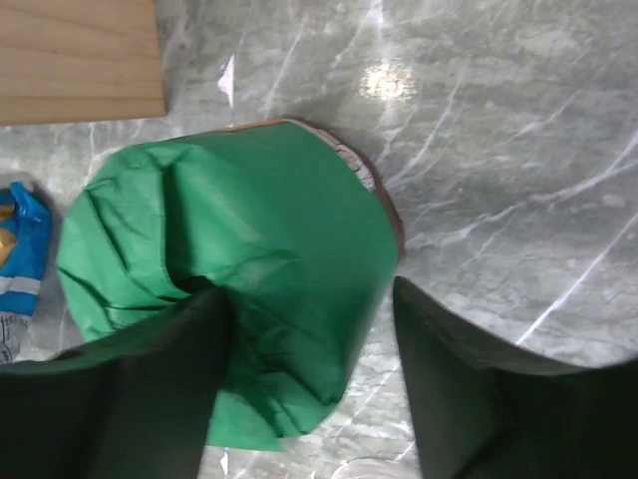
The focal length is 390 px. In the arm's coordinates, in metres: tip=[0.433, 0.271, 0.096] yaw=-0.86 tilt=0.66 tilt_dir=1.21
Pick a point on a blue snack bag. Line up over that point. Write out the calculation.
Blue snack bag: pixel (25, 220)
Going straight down, the gripper lands at: (312, 286)
Offset right in the image: about -0.247 m
Offset up in the image: about -0.009 m (measured parallel to the ground, though from here the point appears above the landing spot)
Image right, in the arm's axes = (cos(yaw), sin(yaw)) = (cos(-0.86), sin(-0.86)) = (0.652, -0.758)
Image up, in the arm's axes = (-sin(yaw), cos(yaw)) = (0.758, 0.652)
Move = offset right * image right + offset up * image up = -0.247 * (0.652, -0.758) + (-0.009) * (0.758, 0.652) = (-0.168, 0.181) m
Target = tip + move = (0.433, 0.271) + (-0.168, 0.181) = (0.265, 0.452) m
Length of the move = sqrt((-0.168)^2 + 0.181^2) = 0.247 m
Lined up to begin with (within 0.02 m)? 0.247 >= 0.02, so no
